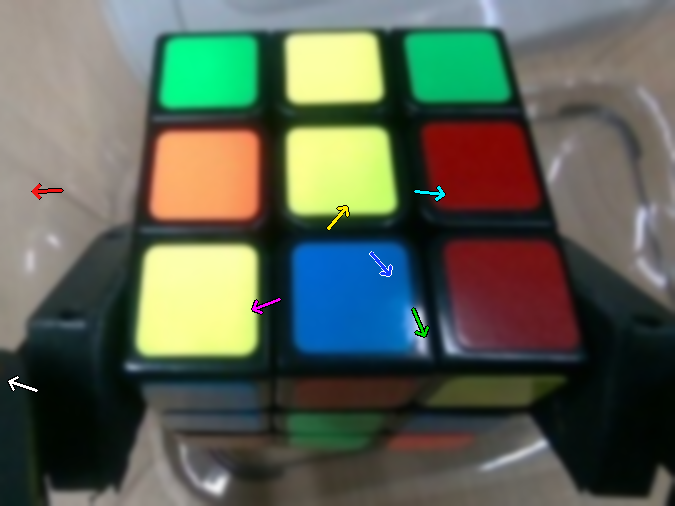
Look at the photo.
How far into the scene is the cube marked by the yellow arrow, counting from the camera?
about 8 cm
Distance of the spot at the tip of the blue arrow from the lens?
about 8 cm
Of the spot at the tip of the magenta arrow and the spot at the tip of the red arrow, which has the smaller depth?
the spot at the tip of the magenta arrow
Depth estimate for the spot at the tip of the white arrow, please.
about 6 cm
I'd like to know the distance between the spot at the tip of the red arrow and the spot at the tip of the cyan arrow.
about 16 cm
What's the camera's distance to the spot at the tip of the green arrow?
about 7 cm
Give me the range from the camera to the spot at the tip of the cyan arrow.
about 8 cm
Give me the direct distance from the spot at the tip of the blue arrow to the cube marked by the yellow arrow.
about 1 cm
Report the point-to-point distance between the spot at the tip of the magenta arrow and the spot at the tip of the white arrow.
about 3 cm
